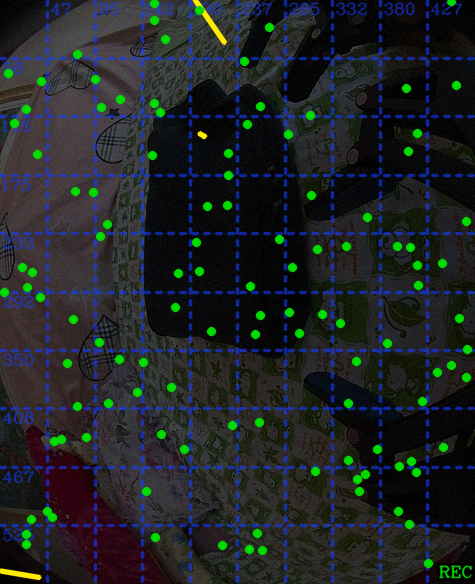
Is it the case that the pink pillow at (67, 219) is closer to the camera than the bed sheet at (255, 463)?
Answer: no
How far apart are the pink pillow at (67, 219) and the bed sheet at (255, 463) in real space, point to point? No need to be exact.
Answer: 589 mm
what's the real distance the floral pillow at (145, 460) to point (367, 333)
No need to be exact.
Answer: 465 mm
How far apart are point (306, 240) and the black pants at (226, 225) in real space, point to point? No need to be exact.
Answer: 60 mm
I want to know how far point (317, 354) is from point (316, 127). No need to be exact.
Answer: 178 mm
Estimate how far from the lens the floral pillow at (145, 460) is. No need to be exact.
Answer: 333 mm
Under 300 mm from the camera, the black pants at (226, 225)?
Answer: yes
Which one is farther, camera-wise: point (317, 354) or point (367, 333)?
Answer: point (317, 354)
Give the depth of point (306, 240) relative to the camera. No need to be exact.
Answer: 155 mm
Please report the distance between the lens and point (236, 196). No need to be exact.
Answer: 131 mm
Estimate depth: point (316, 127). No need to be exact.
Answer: 135 mm
